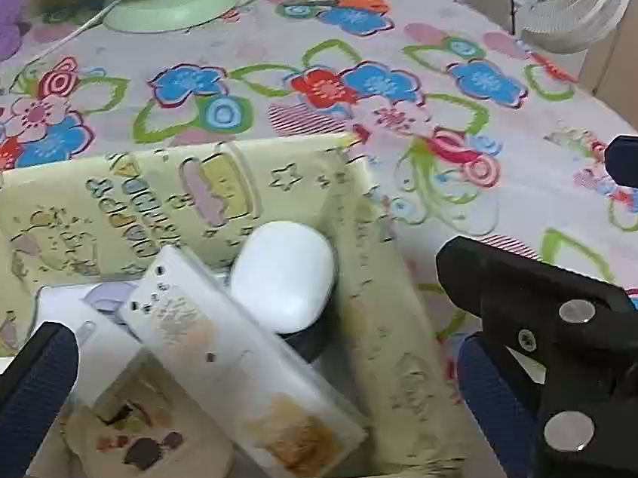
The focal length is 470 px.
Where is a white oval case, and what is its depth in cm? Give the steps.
Location: (283, 275)
Edge pixels: (240, 250), (328, 301)
Size in the image = sqrt((328 - 240)**2 + (301 - 250)**2) = 102 px
Real size ~ 4.8 cm
Depth = focal length * real size / size in the image = 470 * 4.8 / 102 = 22.1 cm
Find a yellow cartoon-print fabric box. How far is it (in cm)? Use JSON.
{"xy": [394, 346], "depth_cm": 15.3}
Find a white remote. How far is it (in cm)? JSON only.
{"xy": [246, 363], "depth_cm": 18.4}
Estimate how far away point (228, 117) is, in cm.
37.3
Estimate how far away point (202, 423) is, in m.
0.19
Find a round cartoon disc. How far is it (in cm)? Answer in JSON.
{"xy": [148, 454], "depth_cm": 18.4}
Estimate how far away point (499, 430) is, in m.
0.08
